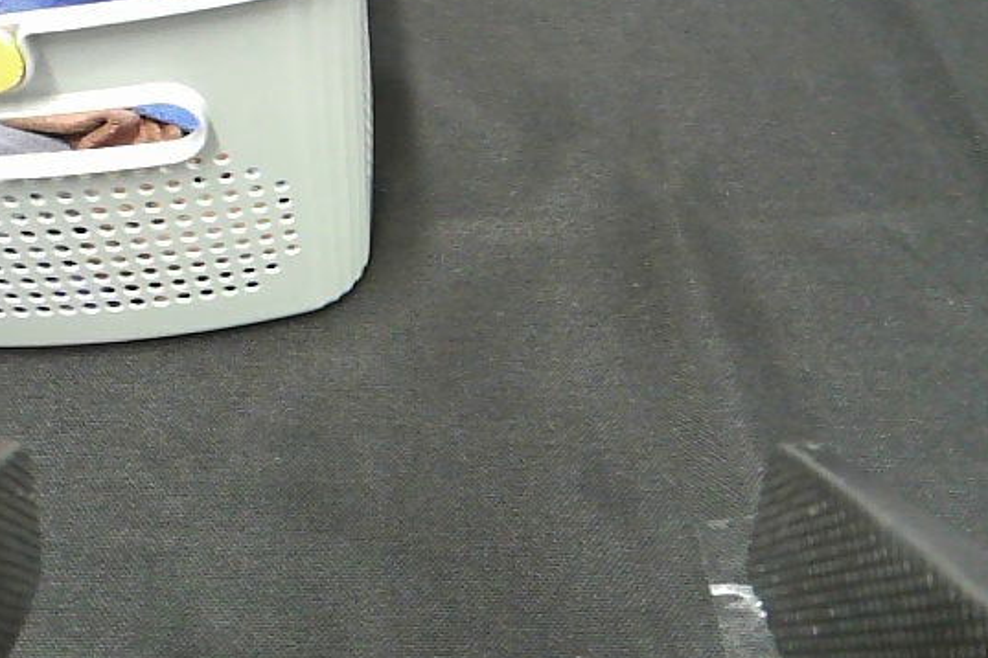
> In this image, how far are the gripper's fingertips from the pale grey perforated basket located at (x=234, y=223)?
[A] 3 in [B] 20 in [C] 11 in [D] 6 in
C
